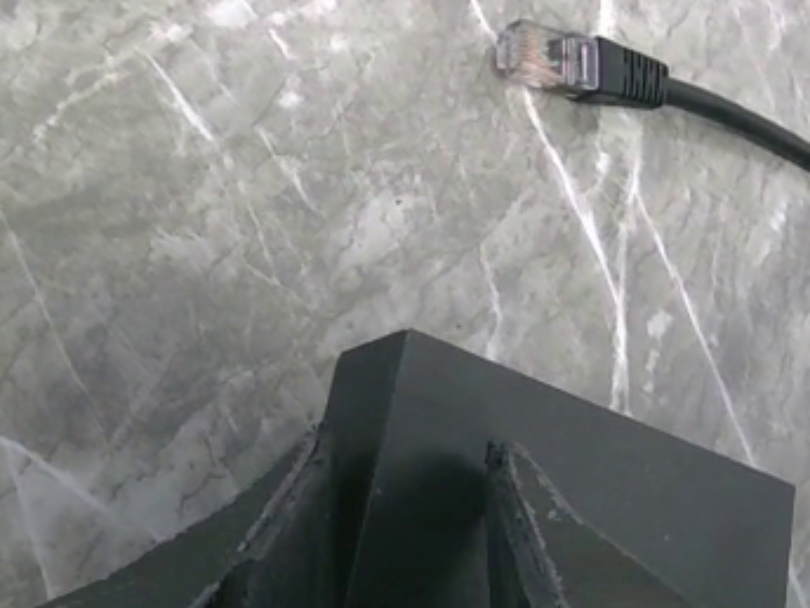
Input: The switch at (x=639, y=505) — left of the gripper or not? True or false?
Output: false
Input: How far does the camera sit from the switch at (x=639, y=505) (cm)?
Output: 17.0cm
